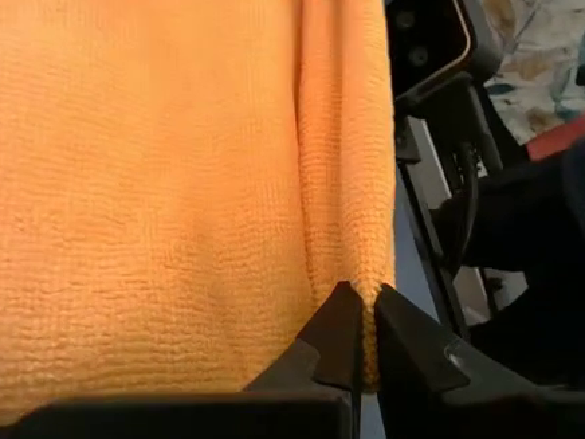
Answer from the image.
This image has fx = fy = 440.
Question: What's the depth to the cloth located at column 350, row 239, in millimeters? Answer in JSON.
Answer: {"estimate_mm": 109}

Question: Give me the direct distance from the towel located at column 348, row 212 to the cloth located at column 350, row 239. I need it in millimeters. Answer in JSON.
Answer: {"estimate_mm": 8}

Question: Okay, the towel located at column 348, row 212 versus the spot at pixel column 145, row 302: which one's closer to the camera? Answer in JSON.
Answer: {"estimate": "spot at pixel column 145, row 302"}

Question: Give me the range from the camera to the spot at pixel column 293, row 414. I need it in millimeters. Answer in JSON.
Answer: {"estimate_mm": 35}

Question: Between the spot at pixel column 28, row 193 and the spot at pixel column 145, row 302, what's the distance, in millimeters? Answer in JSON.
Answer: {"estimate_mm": 30}

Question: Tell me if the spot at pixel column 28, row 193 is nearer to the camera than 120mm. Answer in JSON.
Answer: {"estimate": true}

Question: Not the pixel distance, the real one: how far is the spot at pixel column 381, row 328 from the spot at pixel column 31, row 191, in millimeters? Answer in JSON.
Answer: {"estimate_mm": 72}

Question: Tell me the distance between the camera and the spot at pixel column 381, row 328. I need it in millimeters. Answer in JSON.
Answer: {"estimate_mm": 85}

